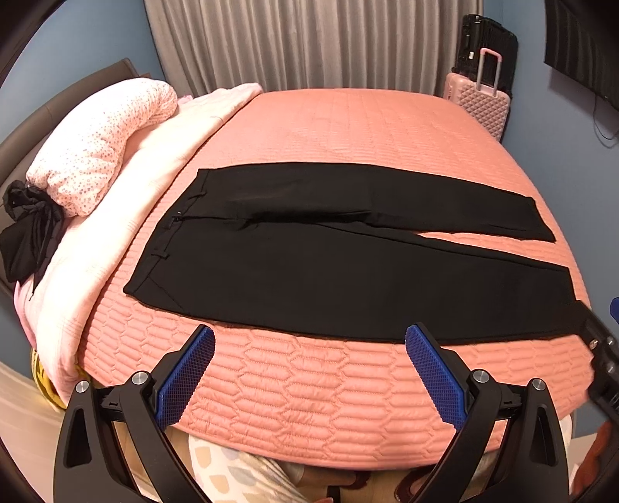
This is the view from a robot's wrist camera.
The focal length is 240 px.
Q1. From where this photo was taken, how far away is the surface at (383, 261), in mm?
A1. 388 mm

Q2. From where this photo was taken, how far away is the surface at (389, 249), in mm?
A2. 404 mm

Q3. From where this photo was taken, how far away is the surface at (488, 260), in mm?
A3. 377 mm

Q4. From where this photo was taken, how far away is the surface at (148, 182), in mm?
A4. 537 mm

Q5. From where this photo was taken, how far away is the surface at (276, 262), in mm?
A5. 398 mm

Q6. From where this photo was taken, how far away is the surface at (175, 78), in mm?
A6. 1338 mm

